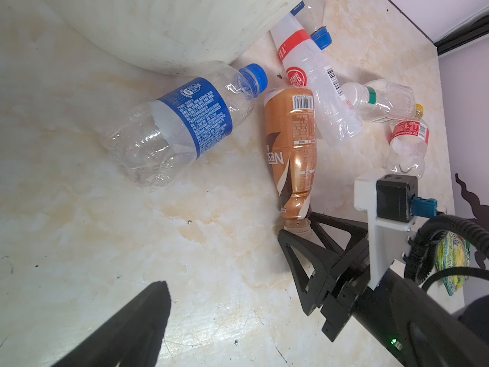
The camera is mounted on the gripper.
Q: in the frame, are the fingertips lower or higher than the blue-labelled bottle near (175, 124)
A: Lower
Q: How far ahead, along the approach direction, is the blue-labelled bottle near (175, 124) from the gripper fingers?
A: 10.9 cm
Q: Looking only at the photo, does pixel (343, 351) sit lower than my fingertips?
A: Yes
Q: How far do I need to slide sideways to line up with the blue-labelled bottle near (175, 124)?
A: Left 7.5 cm
